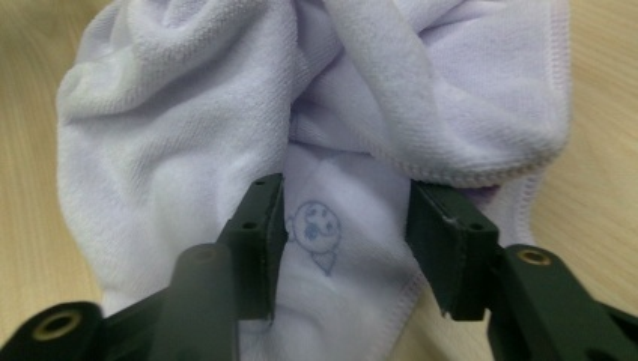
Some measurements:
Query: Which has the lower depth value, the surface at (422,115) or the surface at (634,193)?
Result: surface at (422,115)
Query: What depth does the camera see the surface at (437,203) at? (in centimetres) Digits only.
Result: 8.3
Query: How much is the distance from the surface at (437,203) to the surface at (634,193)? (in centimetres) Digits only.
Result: 10.8
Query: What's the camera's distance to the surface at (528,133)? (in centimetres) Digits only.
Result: 8.4
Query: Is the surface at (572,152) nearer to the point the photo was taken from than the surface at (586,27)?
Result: yep
